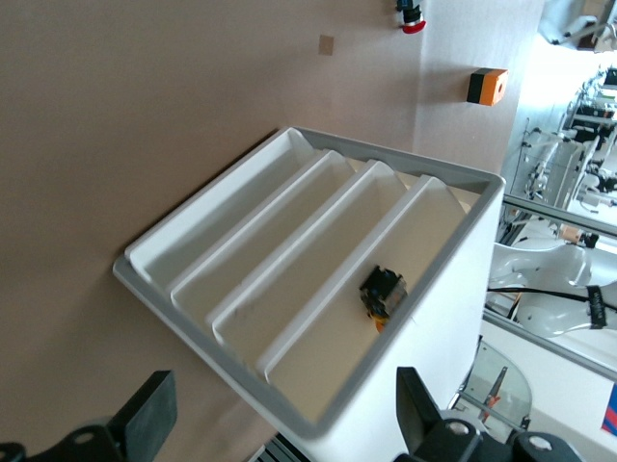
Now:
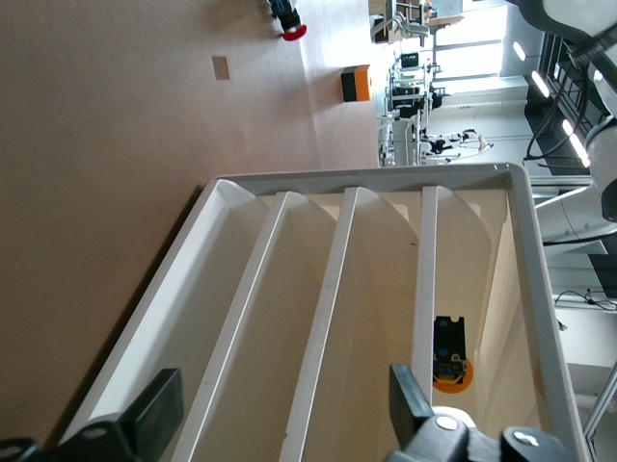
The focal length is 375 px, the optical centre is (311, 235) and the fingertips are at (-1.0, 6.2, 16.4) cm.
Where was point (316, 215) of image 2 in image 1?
[347, 174]
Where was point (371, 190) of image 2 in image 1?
[389, 166]
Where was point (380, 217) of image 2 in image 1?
[388, 189]
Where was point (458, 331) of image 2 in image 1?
[392, 283]
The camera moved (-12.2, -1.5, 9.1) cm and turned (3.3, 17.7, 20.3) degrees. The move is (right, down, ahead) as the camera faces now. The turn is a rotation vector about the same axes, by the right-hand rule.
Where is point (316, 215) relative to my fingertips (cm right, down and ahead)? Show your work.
Match in image 1: (347, 174)
Lens distortion: small
Without the rotation = (347, 174) rotated by (-3.3, -17.7, -20.3) degrees = (212, 206)
Shift in x = 212 - 316 = -104 px
Pixels from centre = 212 - 311 = -99 px
Depth = (focal length × move right - pixels from centre × move ahead) / shift = (375 × (-12.2) - (-99) × 9.1) / (-104) = (-4575 - (-900.9)) / (-104) = -3674.1 / (-104) = 35.3 cm
Right of the camera = (x - centre x) × depth / focal length = (316 - 311) × 35.3 / 375 = 0.5 cm
Down from the camera = (y - centre y) × depth / focal length = (215 - 235) × 35.3 / 375 = -1.9 cm
Offset = (right, down, depth) - fingertips = (0.5, -1.9, 35.3) - (-1.0, 6.2, 16.4) = (1.5, -8.1, 18.9) cm
Between the fingers? no
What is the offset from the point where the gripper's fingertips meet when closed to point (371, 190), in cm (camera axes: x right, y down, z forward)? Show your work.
Match in image 1: (389, 166)
Lens distortion: small
Without the rotation = (389, 166) rotated by (-3.3, -17.7, -20.3) degrees = (250, 186)
Shift in x = 250 - 371 = -121 px
Pixels from centre = 250 - 311 = -61 px
Depth = (focal length × move right - pixels from centre × move ahead) / shift = (375 × (-12.2) - (-61) × 9.1) / (-121) = (-4575 - (-555.1)) / (-121) = -4019.9 / (-121) = 33.2 cm
Right of the camera = (x - centre x) × depth / focal length = (371 - 311) × 33.2 / 375 = 5.3 cm
Down from the camera = (y - centre y) × depth / focal length = (190 - 235) × 33.2 / 375 = -4.0 cm
Offset = (right, down, depth) - fingertips = (5.3, -4.0, 33.2) - (-1.0, 6.2, 16.4) = (6.3, -10.2, 16.8) cm
Between the fingers? no
